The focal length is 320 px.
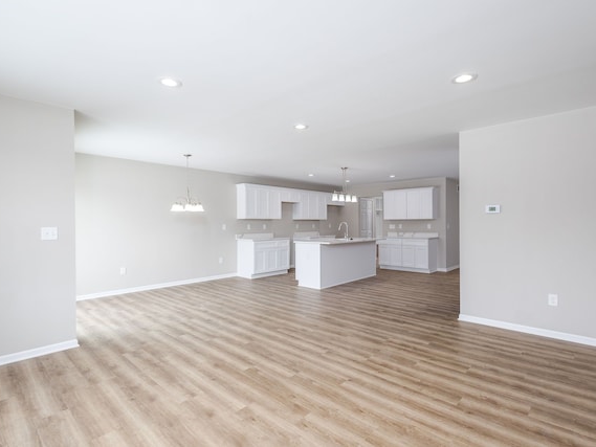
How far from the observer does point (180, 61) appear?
2.38m

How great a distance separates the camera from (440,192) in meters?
8.25

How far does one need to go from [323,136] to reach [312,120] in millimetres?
680

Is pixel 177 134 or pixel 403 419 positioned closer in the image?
pixel 403 419

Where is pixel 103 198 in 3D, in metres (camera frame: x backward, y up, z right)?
(-5.65, 0.44, -3.38)

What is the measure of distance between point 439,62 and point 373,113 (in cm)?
112

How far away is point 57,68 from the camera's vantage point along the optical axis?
2.50 m

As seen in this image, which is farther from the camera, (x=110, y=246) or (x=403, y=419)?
(x=110, y=246)

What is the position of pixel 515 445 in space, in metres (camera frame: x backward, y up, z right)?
(-1.79, -1.24, 1.22)

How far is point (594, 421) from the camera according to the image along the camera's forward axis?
201cm

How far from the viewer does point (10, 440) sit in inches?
76.5

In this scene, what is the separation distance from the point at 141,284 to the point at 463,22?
20.5 feet

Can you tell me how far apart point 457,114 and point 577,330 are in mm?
2597

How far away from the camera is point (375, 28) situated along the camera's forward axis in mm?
1953

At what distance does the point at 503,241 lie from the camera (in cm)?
379

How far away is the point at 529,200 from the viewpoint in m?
3.61

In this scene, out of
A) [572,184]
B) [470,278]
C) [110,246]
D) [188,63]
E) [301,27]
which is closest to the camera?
[301,27]

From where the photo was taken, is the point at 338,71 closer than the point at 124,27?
No

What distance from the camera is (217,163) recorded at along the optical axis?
6416 millimetres

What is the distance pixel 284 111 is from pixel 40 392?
321 centimetres

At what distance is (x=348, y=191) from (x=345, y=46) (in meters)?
8.39

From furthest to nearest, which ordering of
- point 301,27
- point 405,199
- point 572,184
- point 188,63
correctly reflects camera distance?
1. point 405,199
2. point 572,184
3. point 188,63
4. point 301,27

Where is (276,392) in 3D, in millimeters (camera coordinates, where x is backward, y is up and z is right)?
(-2427, -1268, -164)
